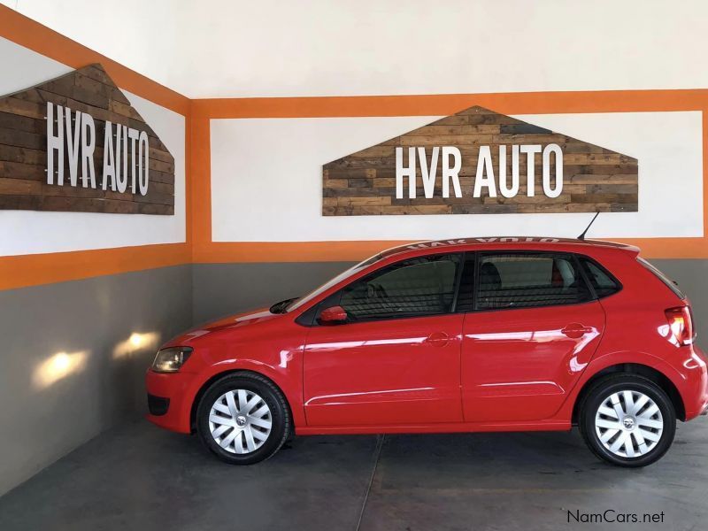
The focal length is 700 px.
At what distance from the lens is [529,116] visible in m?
7.27

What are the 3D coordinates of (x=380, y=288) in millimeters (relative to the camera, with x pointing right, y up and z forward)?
(184, -160, 4773)

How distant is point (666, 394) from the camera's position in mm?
4625

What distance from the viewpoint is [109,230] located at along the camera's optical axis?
5734 millimetres

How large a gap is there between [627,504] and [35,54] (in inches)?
184

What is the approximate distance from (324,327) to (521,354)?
1.31 meters

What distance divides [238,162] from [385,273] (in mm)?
3260

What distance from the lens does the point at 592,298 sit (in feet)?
15.2

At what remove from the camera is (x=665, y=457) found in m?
4.88

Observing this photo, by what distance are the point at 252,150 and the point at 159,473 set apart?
12.5 feet

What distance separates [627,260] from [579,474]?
1448 millimetres

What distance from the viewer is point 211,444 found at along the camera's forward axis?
4.74m

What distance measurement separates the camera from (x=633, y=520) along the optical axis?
3.83 m

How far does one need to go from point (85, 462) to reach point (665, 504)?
3.79 meters

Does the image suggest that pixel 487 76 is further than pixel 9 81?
Yes

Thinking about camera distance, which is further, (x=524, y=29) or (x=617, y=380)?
(x=524, y=29)

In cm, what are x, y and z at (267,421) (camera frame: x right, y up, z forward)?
(-58, -105, 469)

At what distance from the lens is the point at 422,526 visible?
3.78 meters

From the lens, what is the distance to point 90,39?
25.1ft

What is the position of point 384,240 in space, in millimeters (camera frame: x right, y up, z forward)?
(321, 265, 7352)
